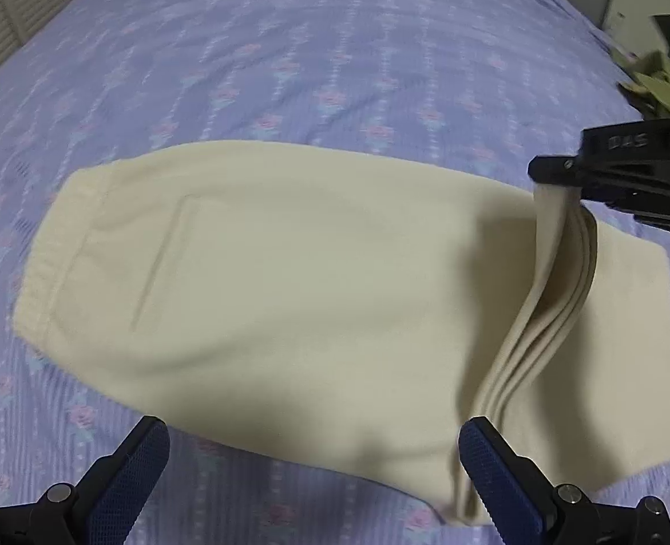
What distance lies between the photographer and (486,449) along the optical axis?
0.086 m

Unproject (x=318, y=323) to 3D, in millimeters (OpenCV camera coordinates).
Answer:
(-10, 31, 215)

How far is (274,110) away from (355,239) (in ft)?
0.506

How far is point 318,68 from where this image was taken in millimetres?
330

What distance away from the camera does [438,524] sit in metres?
0.190

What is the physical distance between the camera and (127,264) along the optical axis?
20.3cm

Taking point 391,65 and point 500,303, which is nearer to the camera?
point 500,303

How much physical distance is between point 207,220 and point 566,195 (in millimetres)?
226

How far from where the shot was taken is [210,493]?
18.3 cm

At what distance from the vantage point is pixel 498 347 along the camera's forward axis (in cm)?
22.5

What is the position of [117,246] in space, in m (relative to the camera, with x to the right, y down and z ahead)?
(-0.146, -0.022, 0.206)

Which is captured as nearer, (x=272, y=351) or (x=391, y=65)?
(x=272, y=351)

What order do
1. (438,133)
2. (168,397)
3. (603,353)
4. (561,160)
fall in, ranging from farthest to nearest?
(438,133) > (603,353) > (168,397) > (561,160)

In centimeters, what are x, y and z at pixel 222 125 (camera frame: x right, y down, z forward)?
(-9.7, -13.4, 28.5)

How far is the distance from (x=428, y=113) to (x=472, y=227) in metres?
0.138

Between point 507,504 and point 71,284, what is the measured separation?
25.8 centimetres

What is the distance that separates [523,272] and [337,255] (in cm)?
14.7

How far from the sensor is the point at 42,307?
179mm

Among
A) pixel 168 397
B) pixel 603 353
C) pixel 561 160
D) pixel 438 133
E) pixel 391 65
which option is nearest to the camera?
pixel 561 160

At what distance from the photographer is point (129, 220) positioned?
21.5 cm

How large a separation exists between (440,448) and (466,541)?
88mm

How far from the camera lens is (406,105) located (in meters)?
0.322

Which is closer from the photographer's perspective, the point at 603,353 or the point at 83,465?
the point at 83,465
